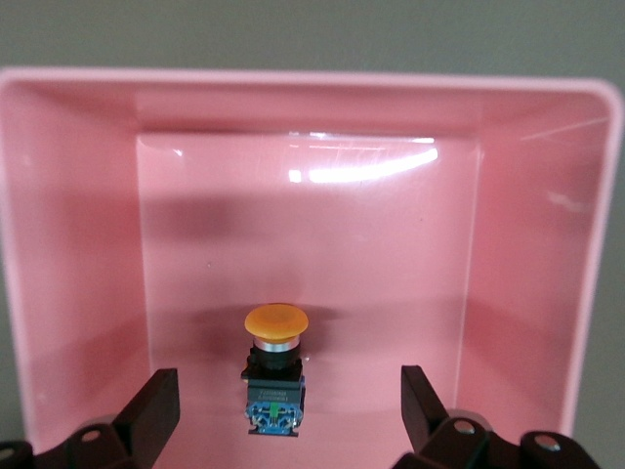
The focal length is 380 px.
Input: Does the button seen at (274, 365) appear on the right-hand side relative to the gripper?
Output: no
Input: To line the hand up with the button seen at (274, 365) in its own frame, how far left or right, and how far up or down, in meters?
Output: 0.013 to the left; 0.026 down
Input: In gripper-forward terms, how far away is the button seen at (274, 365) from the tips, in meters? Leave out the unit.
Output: 0.062
